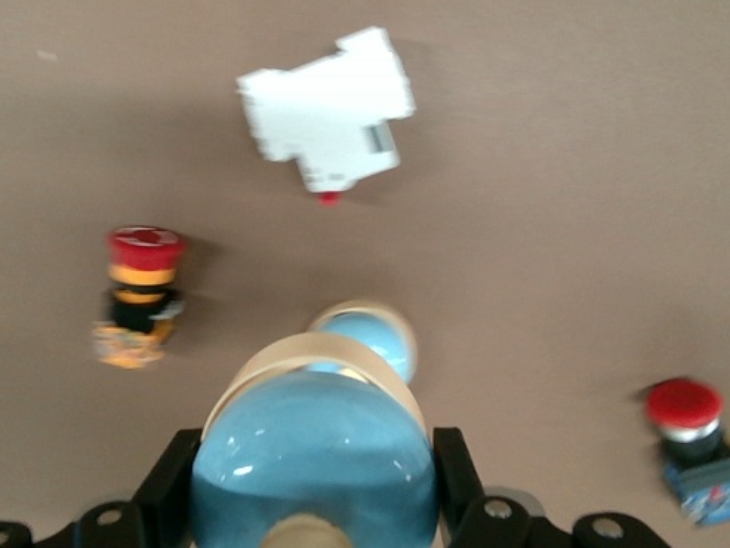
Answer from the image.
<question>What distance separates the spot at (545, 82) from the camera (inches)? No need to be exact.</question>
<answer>12 inches</answer>
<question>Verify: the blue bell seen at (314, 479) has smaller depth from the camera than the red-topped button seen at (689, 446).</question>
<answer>yes</answer>
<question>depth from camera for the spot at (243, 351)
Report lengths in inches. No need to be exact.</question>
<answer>14 inches</answer>
